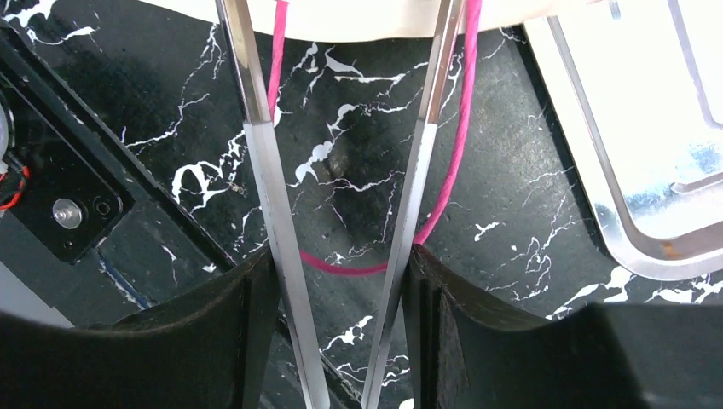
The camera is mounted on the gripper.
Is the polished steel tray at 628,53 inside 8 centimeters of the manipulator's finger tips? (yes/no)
no
